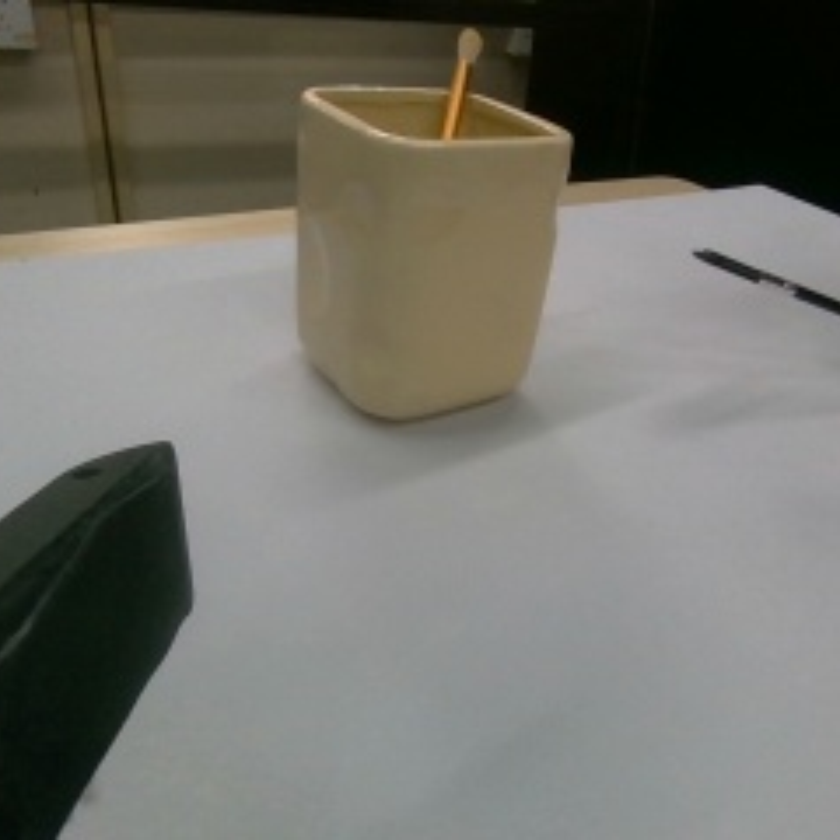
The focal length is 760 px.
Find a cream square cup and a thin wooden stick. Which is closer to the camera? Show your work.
Cream square cup: pixel (425, 246), depth ≈ 25.1 cm
Thin wooden stick: pixel (460, 82), depth ≈ 30.6 cm
Depths: 25.1 < 30.6
Closer: cream square cup
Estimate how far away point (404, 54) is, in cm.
160.4
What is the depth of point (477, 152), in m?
0.24
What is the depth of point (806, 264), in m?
0.52
